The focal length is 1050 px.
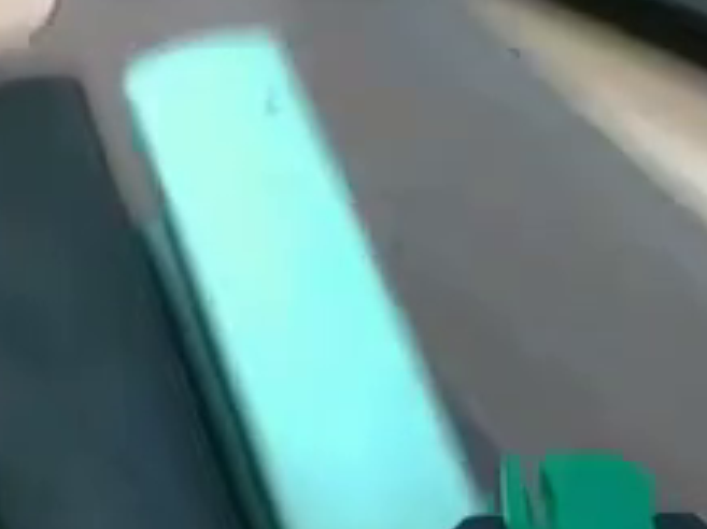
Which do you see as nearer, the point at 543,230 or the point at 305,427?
the point at 305,427

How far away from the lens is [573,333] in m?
0.22

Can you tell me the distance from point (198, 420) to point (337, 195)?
0.04 m

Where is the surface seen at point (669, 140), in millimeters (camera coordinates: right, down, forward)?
(78, -30, 254)

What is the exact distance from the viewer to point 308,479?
143 mm

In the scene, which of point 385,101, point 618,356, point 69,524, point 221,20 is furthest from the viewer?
point 221,20

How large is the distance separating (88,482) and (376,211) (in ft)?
0.38

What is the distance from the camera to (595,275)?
22.8 centimetres

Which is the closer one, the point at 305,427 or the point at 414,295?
the point at 305,427

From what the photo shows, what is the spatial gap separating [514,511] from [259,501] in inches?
1.87

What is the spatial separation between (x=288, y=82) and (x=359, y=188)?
64mm

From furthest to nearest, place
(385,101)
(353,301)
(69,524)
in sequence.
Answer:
(385,101)
(353,301)
(69,524)

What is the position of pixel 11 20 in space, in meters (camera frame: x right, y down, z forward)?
(-0.086, -0.061, 0.285)

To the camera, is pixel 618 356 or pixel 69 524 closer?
pixel 69 524

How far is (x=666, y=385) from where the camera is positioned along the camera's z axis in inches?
8.23

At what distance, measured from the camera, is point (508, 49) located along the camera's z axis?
0.28 meters

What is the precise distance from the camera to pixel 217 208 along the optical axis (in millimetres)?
167

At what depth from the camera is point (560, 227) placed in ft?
0.78

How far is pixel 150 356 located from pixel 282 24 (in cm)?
15.4

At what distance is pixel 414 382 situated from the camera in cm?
15.7

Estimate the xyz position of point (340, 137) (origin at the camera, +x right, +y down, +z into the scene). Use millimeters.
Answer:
(-2, -30, 256)

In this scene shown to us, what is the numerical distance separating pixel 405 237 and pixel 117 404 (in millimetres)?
103

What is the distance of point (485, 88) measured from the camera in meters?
0.27
